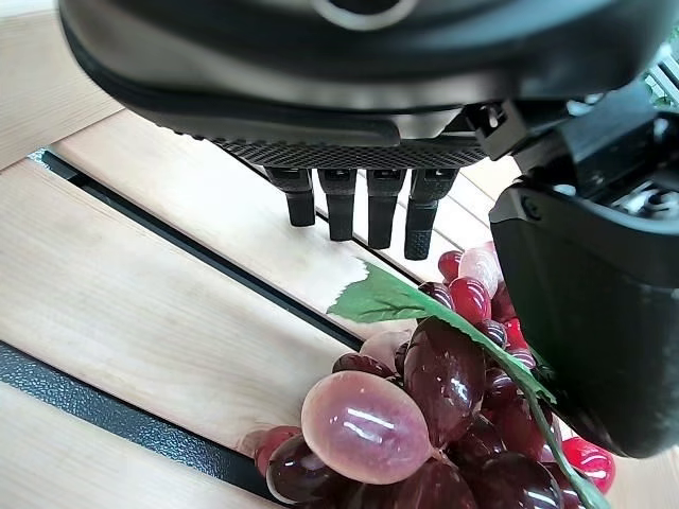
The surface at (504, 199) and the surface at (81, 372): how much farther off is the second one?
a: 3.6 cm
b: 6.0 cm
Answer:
a: 3.6 cm
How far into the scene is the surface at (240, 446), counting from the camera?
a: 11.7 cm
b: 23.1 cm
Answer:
a: 11.7 cm
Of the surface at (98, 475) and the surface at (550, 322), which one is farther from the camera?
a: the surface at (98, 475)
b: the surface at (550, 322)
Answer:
a: the surface at (98, 475)
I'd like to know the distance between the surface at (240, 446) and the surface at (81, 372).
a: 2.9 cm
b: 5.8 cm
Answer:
b: 5.8 cm
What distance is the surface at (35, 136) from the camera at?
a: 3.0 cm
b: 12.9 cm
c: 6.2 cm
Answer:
b: 12.9 cm
